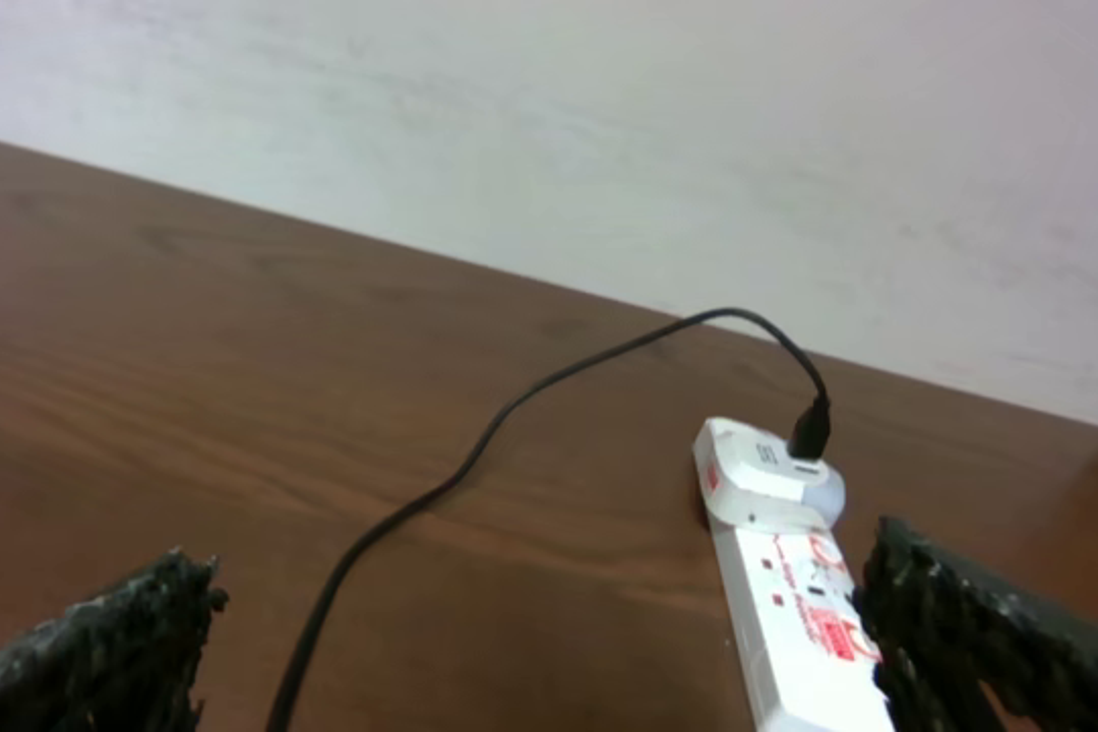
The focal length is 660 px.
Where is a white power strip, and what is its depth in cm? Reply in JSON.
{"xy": [808, 651], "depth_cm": 27.3}
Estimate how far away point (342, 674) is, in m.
0.249
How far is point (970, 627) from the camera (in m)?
0.074
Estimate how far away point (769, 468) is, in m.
0.334
